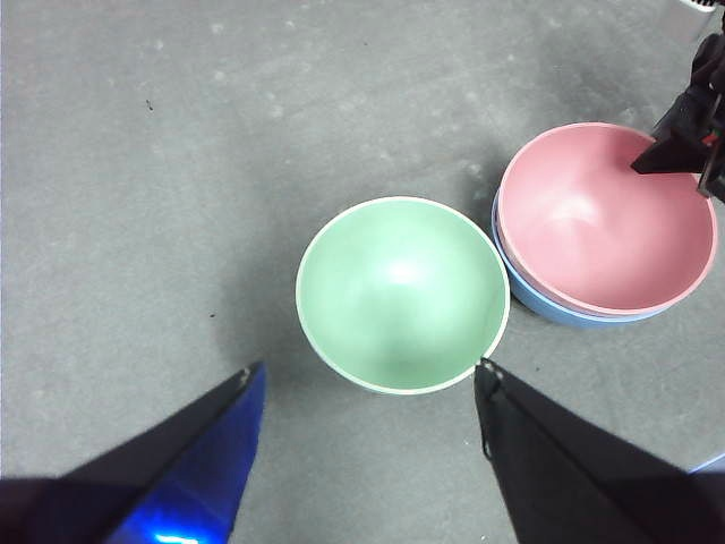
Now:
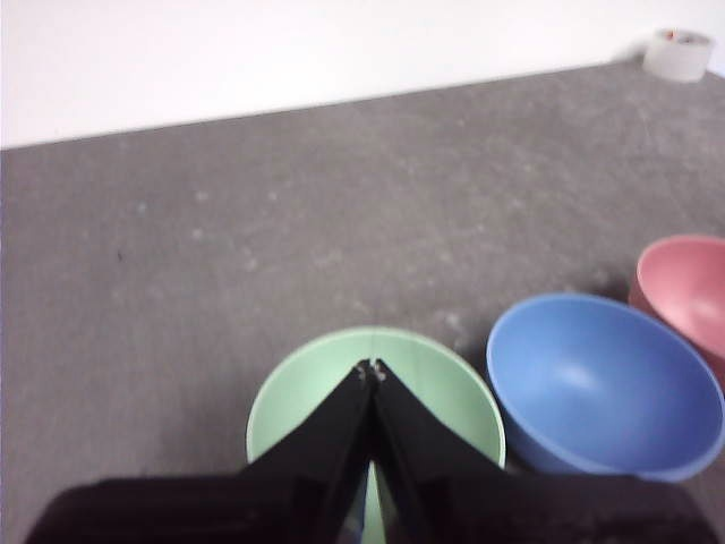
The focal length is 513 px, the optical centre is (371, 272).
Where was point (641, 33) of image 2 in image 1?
out of view
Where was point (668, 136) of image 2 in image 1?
out of view
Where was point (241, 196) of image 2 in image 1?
[258, 26]
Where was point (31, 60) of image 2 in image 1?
out of view
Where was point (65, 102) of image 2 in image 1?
out of view
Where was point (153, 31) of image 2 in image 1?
out of view
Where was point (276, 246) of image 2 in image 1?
[300, 89]
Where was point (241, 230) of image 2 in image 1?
[263, 70]
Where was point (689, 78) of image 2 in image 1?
out of view
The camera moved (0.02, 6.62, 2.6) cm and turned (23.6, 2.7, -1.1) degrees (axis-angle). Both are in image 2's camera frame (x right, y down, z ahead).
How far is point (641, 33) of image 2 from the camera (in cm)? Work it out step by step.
Match in image 1: out of view, so can't triangulate
Depth by eye ≈ 101.7 cm
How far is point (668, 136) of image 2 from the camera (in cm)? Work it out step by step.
Match in image 1: out of view, so can't triangulate
Depth by eye ≈ 78.3 cm
